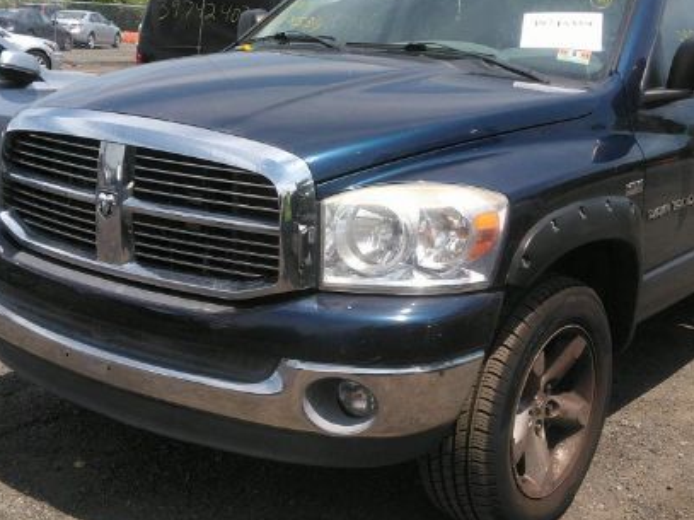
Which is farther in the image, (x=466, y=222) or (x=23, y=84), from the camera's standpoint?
(x=23, y=84)

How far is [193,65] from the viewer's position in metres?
3.81

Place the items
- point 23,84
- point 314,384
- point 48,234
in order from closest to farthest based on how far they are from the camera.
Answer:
point 314,384
point 48,234
point 23,84

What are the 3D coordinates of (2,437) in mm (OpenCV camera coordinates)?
(-1297, 668, 3975)

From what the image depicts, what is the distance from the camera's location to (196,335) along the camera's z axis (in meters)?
2.89

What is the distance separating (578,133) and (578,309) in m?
0.58

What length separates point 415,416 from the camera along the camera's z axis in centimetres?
282

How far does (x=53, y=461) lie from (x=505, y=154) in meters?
1.99

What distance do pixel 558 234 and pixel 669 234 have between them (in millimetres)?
1043

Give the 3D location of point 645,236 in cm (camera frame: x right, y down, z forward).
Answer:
(108, -9, 373)

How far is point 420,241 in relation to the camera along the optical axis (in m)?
2.80

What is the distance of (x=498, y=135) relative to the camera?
123 inches

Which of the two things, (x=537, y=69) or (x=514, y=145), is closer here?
(x=514, y=145)

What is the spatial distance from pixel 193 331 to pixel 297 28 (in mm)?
1961

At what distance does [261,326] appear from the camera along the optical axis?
2798mm

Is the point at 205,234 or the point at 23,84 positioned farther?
the point at 23,84

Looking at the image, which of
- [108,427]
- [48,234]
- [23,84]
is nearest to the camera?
[48,234]

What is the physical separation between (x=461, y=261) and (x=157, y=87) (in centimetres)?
121

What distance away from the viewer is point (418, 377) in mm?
2768

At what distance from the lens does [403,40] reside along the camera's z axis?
4.05 m

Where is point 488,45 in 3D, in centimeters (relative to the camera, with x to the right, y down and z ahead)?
(53, -81, 388)

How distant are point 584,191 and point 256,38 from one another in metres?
1.84

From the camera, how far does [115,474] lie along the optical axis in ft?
12.2
